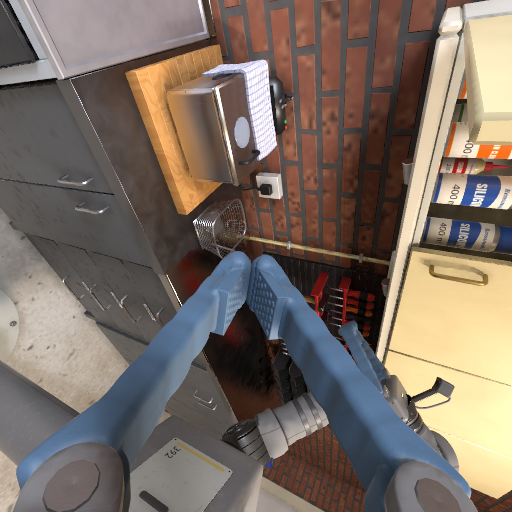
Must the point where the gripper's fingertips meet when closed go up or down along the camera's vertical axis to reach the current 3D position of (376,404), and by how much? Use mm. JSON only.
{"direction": "down", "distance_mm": 33}

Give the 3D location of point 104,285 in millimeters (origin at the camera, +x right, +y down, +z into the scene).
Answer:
(-616, 120, 1193)

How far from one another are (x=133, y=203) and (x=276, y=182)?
1.590 feet

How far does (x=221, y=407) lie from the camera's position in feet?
4.94

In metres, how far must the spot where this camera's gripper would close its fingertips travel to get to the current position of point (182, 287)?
0.78

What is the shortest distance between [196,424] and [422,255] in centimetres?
203.8

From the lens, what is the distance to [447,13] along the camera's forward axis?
1.665ft

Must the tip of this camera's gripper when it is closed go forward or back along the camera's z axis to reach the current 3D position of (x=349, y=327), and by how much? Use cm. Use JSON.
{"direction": "forward", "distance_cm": 37.2}

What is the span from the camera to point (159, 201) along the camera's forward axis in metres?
0.77

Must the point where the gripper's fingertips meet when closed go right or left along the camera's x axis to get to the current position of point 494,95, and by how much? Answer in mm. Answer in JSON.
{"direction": "right", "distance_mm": 136}

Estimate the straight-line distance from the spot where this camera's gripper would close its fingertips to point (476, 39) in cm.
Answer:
33.8

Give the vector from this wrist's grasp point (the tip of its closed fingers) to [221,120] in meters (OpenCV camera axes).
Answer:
(-0.070, -0.306, 0.459)

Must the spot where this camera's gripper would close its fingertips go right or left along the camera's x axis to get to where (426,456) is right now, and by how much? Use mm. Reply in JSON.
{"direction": "right", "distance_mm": 49}

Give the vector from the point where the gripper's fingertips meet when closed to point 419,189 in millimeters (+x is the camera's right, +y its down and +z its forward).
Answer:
(331, -145, 410)

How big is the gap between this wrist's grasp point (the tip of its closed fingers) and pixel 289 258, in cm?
106.0

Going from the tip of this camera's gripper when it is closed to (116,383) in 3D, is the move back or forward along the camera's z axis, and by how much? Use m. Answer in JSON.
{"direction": "back", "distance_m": 0.094}

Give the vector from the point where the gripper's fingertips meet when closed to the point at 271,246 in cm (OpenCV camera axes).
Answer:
(7.1, -5.3, 107.4)

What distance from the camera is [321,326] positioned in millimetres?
122

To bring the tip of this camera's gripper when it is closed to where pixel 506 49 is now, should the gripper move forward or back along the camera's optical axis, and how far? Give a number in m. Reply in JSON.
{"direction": "forward", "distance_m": 0.063}

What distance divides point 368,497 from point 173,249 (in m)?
0.82
